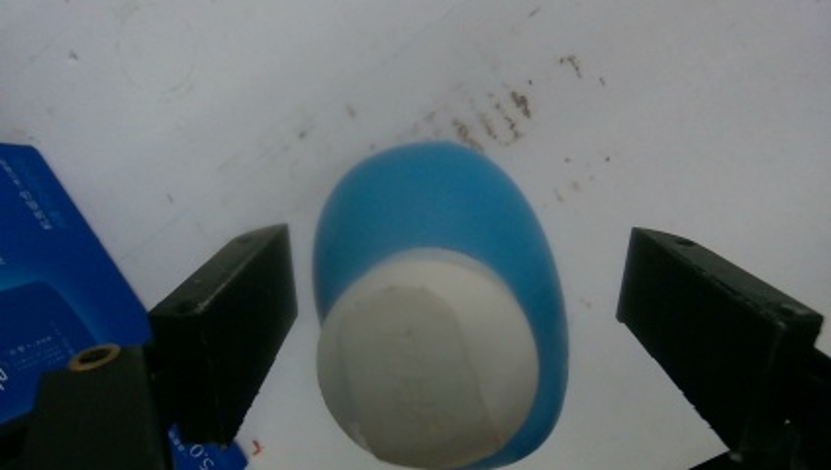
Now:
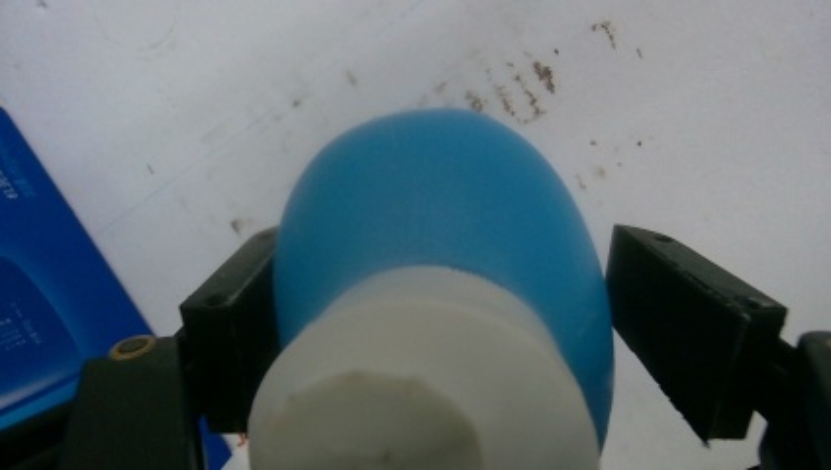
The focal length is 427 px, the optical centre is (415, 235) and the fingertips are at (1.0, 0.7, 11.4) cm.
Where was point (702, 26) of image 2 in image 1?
[654, 57]
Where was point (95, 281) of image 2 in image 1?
[120, 302]
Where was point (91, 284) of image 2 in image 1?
[117, 306]
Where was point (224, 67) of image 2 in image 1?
[237, 105]
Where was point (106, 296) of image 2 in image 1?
[131, 316]
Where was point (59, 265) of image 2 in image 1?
[89, 288]
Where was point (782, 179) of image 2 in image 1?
[735, 186]
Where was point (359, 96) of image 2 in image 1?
[358, 127]
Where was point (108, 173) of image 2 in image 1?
[131, 203]
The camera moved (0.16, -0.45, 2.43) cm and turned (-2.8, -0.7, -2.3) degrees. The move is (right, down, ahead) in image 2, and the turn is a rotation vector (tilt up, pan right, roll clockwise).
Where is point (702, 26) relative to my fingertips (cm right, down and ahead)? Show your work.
In image 1: (654, 57)
Lens distortion: small
Corrected for the turn = (654, 57) rotated by (2.8, 0.7, 2.3) degrees = (674, 41)
Shift in x = 674 - 702 = -28 px
Pixels from centre = 674 - 415 = 259 px
Depth = (focal length · move right - pixels from centre · move ahead) / shift = (427 · 0.16 - 259 · 2.43) / (-28) = (68.32 - 629.37) / (-28) = -561.05 / (-28) = 20.0 cm
Right of the camera ≈ 13.6 cm
Down from the camera ≈ -9.9 cm
Offset = (right, down, depth) - fingertips = (13.6, -9.9, 20.0) - (1.0, 0.7, 11.4) = (12.6, -10.6, 8.6) cm
Would closing now pinch that exact spot? no
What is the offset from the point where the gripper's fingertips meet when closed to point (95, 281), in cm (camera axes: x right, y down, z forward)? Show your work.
In image 1: (120, 302)
Lens distortion: small
Corrected for the turn = (120, 302) rotated by (2.8, 0.7, 2.3) degrees = (127, 269)
Shift in x = 127 - 95 = 32 px
Pixels from centre = 127 - 415 = -288 px
Depth = (focal length · move right - pixels from centre · move ahead) / shift = (427 · 0.16 - (-288) · 2.43) / 32 = (68.32 - (-699.84)) / 32 = 768.16 / 32 = 24.0 cm
Right of the camera ≈ -18.3 cm
Down from the camera ≈ 2.6 cm
Offset = (right, down, depth) - fingertips = (-18.3, 2.6, 24.0) - (1.0, 0.7, 11.4) = (-19.3, 1.9, 12.6) cm
Would closing now pinch that exact spot? no
